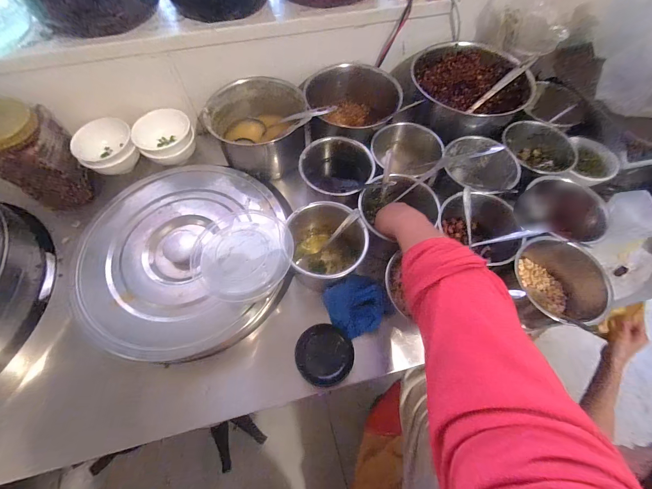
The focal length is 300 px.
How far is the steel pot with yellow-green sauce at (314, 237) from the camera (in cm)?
51.6
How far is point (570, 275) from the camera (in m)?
0.431
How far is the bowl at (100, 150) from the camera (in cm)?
63.3
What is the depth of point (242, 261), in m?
0.435
